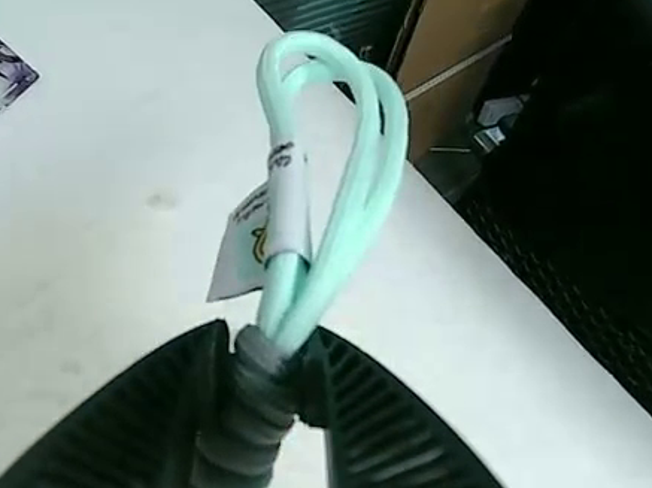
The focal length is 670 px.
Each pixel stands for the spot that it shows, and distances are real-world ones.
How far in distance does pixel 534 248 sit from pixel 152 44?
444mm

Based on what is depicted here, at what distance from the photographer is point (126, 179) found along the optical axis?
49.6 centimetres

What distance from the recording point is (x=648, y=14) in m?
0.484

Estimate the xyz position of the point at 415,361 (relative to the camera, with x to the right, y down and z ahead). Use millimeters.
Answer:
(65, 86, 498)

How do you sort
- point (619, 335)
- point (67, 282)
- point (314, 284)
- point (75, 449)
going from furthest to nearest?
point (619, 335), point (67, 282), point (314, 284), point (75, 449)

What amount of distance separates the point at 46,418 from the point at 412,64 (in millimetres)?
1063

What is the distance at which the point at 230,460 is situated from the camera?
0.132 metres

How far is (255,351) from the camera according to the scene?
132mm

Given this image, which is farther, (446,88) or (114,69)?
(446,88)

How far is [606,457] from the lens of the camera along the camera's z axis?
51.0 centimetres

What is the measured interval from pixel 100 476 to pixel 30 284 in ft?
1.228

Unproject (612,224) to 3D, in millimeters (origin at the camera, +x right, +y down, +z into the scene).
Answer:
(264, -18, 640)

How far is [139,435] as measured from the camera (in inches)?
3.93

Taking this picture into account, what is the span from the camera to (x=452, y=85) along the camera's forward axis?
1.520m

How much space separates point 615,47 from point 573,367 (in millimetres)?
254

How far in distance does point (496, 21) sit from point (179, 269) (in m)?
1.163

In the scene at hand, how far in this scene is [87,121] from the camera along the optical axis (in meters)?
0.511

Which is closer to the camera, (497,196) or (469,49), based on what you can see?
(497,196)

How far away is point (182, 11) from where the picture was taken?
0.612 m

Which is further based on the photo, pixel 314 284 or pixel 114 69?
pixel 114 69

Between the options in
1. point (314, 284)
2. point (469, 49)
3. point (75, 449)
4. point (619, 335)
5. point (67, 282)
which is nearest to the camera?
point (75, 449)

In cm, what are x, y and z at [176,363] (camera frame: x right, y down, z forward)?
(-2.7, 2.2, 12.2)

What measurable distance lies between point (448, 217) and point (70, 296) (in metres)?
0.321
